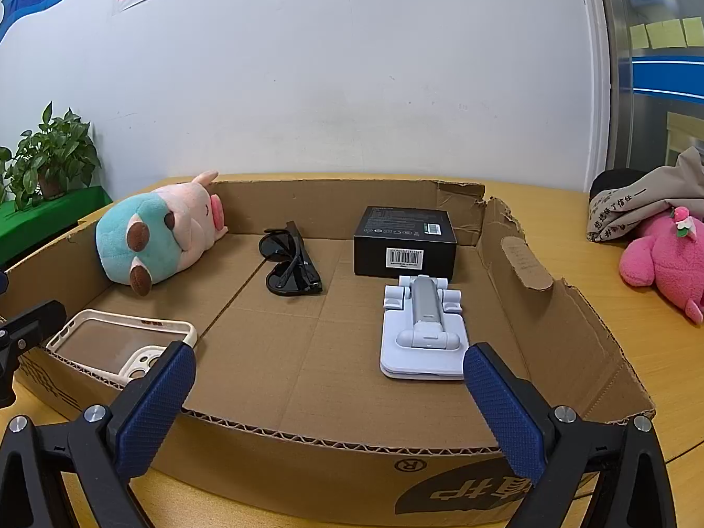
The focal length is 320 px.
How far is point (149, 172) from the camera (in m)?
0.901
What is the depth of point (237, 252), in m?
0.384
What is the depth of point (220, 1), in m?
0.632
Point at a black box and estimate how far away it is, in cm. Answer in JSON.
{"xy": [397, 242], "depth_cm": 30.5}
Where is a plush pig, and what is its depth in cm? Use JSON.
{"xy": [152, 235], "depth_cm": 28.2}
